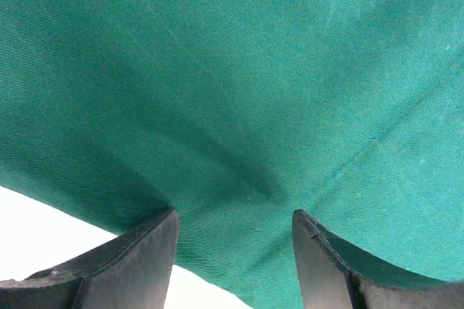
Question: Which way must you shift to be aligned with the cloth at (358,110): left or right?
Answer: right

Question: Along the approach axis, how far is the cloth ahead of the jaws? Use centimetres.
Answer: 4.2

